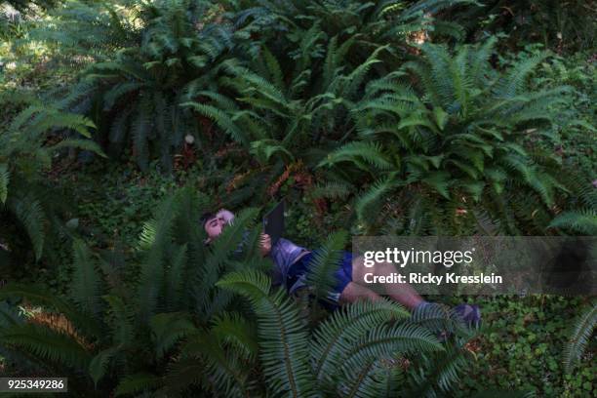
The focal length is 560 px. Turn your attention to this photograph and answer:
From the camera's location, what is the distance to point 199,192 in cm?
485

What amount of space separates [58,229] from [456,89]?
11.1 ft

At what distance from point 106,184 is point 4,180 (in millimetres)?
1322

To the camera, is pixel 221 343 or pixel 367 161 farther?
pixel 367 161

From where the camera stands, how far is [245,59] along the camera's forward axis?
543cm

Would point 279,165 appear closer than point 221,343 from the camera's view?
No

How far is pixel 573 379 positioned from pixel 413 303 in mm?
1067

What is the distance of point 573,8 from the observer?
19.1 ft

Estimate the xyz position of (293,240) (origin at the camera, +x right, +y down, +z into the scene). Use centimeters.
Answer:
(-4, 34, 455)

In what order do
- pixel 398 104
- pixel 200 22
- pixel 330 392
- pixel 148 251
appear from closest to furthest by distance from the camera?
1. pixel 330 392
2. pixel 148 251
3. pixel 398 104
4. pixel 200 22

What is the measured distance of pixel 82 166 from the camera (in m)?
5.48

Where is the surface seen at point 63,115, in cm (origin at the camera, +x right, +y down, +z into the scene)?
(-190, -68, 452)

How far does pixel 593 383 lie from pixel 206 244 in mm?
2693

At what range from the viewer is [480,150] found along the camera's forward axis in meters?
4.12

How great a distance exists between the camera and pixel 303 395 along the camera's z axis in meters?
2.90

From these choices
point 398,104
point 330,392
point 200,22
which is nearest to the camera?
point 330,392

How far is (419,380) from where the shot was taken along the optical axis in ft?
9.97

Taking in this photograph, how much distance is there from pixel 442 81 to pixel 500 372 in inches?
90.4

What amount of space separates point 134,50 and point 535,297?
4.09 meters

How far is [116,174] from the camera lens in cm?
539

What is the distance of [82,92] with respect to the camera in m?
5.23

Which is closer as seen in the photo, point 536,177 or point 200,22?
point 536,177

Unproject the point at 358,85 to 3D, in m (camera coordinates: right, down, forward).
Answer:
(0.54, -1.02, 4.99)
